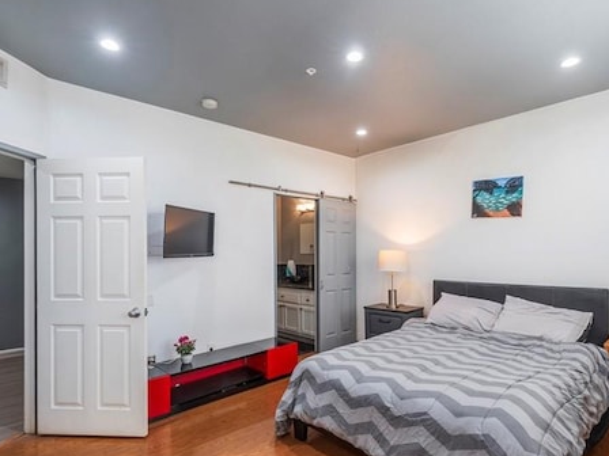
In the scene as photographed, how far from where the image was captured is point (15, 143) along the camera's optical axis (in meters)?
2.84

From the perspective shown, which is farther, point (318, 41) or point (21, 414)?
point (21, 414)

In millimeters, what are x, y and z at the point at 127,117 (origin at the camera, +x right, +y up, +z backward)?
(-1597, 994, -3574)

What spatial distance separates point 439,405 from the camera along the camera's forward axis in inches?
75.1

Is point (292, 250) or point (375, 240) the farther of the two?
point (292, 250)

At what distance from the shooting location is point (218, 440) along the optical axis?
2.73 meters

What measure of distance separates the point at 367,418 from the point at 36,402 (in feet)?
8.42

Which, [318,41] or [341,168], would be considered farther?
[341,168]

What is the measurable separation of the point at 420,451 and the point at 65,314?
2.74 m

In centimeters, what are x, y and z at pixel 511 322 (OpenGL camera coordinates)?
(187, -85, -320)

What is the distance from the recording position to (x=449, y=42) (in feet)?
8.21

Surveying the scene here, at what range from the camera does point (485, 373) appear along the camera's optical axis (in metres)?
2.24

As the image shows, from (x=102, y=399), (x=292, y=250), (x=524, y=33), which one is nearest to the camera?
(x=524, y=33)

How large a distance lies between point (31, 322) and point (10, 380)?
6.21 ft

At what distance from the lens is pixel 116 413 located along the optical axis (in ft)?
9.43

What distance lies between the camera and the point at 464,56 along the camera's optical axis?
8.75ft

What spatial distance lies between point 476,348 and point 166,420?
2.60m

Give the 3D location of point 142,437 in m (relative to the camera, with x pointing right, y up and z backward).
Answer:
(-1.22, -1.60, -2.82)

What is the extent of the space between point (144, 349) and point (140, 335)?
0.11 metres

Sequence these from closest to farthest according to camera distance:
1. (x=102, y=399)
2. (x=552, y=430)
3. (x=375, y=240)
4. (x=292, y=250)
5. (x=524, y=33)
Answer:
(x=552, y=430), (x=524, y=33), (x=102, y=399), (x=375, y=240), (x=292, y=250)

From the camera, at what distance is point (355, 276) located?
5.26m

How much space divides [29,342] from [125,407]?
912 mm

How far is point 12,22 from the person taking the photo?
243 cm
